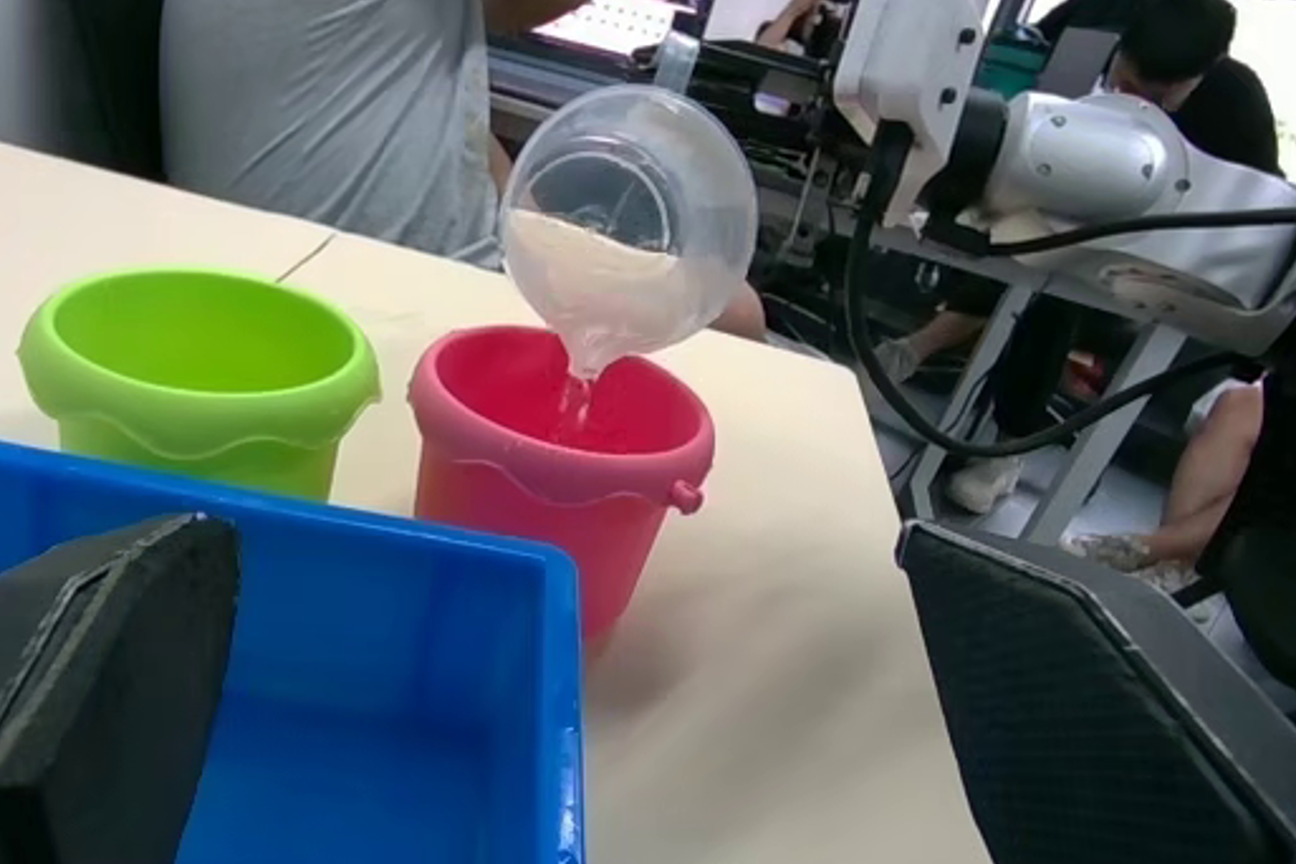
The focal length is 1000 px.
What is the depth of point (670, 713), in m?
0.360
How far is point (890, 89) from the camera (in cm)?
31.0
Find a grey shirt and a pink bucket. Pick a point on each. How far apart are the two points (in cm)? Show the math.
Grey shirt: at (324, 13), depth ≈ 97.4 cm
Pink bucket: at (592, 483), depth ≈ 31.4 cm
Gap in the image plane ≈ 52.3 cm
Depth gap = 97.4 - 31.4 = 66.0 cm
Straight-line distance = sqrt(gap in the image plane^2 + depth gap^2) = sqrt(52.3^2 + 66.0^2) = 84.2 cm
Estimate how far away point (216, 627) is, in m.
0.094
